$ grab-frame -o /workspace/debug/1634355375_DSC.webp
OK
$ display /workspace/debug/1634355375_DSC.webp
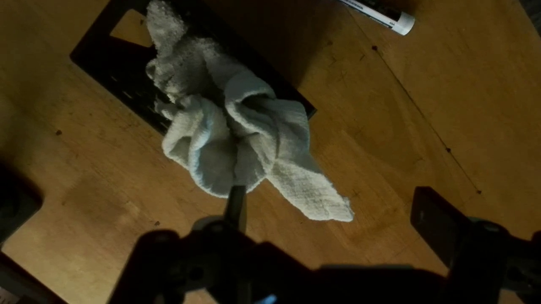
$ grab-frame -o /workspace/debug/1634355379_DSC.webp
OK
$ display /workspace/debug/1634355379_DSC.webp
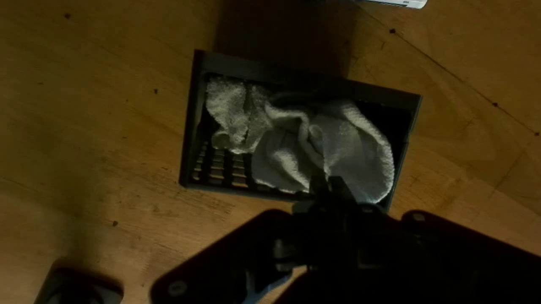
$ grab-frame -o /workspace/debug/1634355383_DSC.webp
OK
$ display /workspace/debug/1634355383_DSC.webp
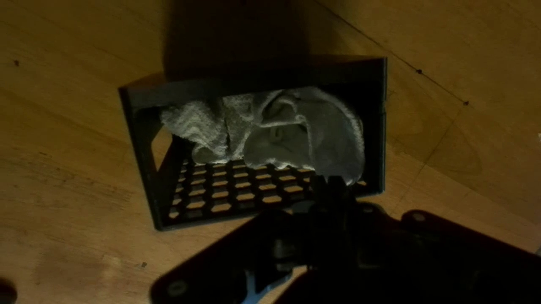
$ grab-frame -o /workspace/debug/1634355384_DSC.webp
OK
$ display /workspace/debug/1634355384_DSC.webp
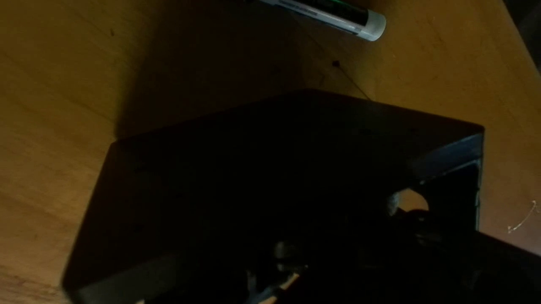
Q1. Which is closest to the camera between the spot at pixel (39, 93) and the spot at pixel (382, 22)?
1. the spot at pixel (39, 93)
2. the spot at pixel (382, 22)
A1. 1. the spot at pixel (39, 93)

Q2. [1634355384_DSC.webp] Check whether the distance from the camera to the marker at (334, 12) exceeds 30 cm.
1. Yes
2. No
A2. 2. No

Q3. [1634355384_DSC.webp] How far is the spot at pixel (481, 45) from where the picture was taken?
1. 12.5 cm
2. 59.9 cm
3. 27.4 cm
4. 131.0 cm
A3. 3. 27.4 cm

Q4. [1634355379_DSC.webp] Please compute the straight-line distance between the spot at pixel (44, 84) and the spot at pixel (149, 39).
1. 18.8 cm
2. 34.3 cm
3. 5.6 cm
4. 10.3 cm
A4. 4. 10.3 cm

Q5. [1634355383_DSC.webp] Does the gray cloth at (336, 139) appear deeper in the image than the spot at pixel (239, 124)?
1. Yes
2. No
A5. 2. No

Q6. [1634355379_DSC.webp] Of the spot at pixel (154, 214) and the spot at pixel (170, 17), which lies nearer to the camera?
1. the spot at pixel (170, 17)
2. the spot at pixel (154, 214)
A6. 1. the spot at pixel (170, 17)

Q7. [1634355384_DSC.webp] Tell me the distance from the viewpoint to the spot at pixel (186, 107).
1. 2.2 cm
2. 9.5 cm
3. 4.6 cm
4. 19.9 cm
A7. 4. 19.9 cm

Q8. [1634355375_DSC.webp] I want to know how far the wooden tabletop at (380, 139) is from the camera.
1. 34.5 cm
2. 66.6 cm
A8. 1. 34.5 cm

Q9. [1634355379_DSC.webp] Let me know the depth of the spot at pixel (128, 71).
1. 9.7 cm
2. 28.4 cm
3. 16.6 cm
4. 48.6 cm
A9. 2. 28.4 cm

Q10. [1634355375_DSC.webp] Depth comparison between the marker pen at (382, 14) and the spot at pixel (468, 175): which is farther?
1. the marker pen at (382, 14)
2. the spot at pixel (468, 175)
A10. 2. the spot at pixel (468, 175)

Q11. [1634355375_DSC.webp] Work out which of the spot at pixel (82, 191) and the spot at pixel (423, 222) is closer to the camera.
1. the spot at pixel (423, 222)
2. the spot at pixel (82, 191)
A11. 1. the spot at pixel (423, 222)

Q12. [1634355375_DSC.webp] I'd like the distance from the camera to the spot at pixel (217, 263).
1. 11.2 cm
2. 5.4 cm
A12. 1. 11.2 cm

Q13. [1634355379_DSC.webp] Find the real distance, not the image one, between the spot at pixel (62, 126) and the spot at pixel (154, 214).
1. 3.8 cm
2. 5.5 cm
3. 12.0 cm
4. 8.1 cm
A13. 3. 12.0 cm

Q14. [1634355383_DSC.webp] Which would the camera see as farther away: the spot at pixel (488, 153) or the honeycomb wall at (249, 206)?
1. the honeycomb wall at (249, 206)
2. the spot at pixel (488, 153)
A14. 2. the spot at pixel (488, 153)

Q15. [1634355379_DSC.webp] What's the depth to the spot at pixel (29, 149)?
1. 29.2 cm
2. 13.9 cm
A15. 1. 29.2 cm

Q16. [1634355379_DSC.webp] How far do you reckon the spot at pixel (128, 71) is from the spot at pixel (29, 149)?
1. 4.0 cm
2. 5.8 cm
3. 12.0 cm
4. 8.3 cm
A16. 3. 12.0 cm

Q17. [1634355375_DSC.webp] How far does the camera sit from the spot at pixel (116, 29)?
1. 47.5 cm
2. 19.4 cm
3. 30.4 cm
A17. 3. 30.4 cm

